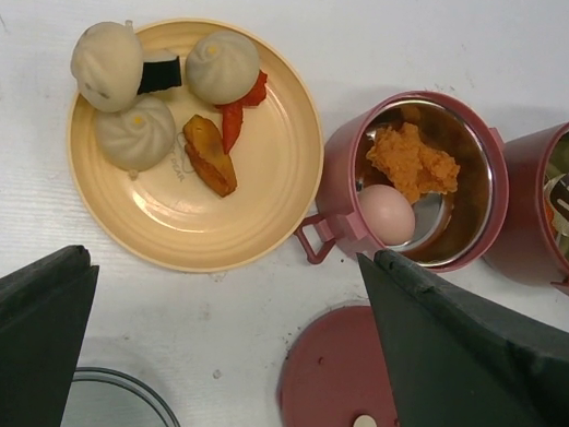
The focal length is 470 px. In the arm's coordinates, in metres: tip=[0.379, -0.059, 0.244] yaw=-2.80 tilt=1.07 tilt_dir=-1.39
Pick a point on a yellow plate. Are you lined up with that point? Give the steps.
Yellow plate: at (196, 230)
Spot straight below the gripper: (159, 269)
Error right in the image ≈ 0.028 m
Error up in the image ≈ 0.030 m
Image right, in the arm's axes = (cos(yaw), sin(yaw)) = (cos(-2.80), sin(-2.80)) = (-0.942, -0.335)
Image up, in the arm's axes = (-sin(yaw), cos(yaw)) = (0.335, -0.942)
Move = error right × image right + error up × image up = 0.028 × (-0.942, -0.335) + 0.030 × (0.335, -0.942) = (-0.016, -0.038) m
New position = tip + move = (0.379, -0.059) + (-0.016, -0.038) = (0.363, -0.097) m
Distance to move = √((-0.016)² + (-0.038)²) = 0.041 m
Lined up (within 0.02 m)? 0.041 ≥ 0.02, so no
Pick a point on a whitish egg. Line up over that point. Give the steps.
Whitish egg: at (389, 216)
Spot straight below the gripper: (159, 269)
Error right in the image ≈ 0.177 m
Error up in the image ≈ 0.043 m
Image right, in the arm's axes = (cos(yaw), sin(yaw)) = (cos(-2.80), sin(-2.80)) = (-0.942, -0.335)
Image up, in the arm's axes = (-sin(yaw), cos(yaw)) = (0.335, -0.942)
Move = error right × image right + error up × image up = 0.177 × (-0.942, -0.335) + 0.043 × (0.335, -0.942) = (-0.152, -0.100) m
New position = tip + move = (0.379, -0.059) + (-0.152, -0.100) = (0.227, -0.159) m
Distance to move = √((-0.152)² + (-0.100)²) = 0.182 m
Already lined up (within 0.02 m)? 0.182 ≥ 0.02, so no
